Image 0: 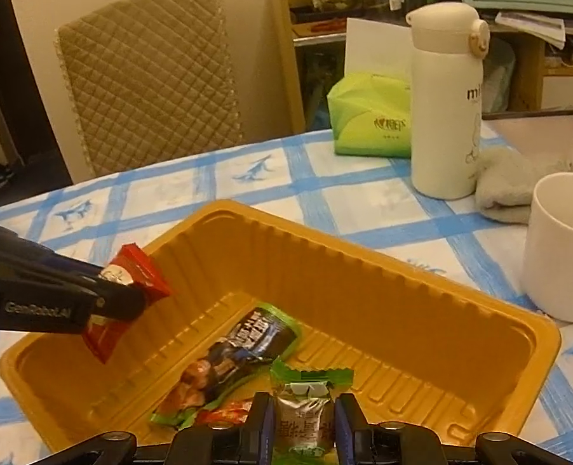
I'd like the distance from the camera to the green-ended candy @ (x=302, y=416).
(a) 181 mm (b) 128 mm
(b)
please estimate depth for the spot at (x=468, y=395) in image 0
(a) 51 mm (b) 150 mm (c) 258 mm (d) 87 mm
(c)
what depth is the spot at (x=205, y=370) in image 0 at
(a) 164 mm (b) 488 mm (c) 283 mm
(c)
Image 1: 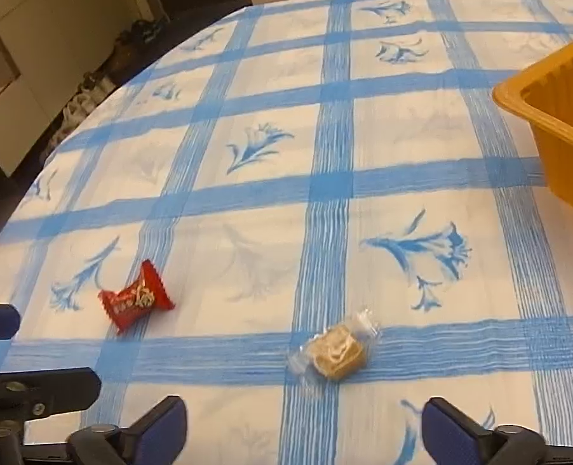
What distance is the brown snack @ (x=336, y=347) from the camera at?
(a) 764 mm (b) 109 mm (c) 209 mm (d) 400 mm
(c)
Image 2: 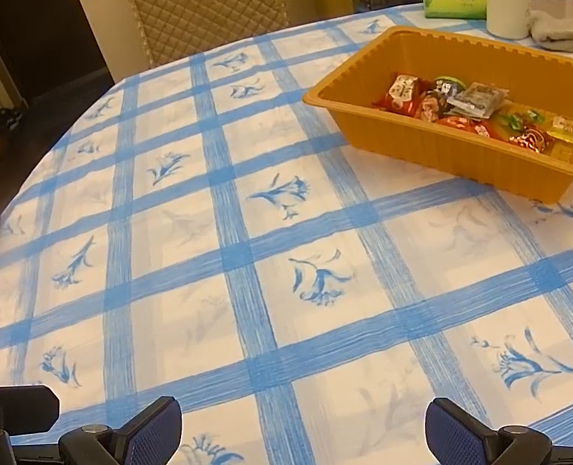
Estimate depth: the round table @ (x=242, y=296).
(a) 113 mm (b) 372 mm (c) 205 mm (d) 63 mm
(b)
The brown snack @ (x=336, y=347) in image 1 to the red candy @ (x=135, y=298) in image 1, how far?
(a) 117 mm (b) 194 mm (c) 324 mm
(a)
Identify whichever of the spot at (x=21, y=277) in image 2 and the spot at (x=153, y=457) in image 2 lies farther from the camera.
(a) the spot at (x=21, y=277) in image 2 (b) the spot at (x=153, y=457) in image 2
(a)
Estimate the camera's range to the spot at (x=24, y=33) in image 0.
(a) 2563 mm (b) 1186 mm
(b)
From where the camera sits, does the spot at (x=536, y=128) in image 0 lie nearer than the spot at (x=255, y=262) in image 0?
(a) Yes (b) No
(b)
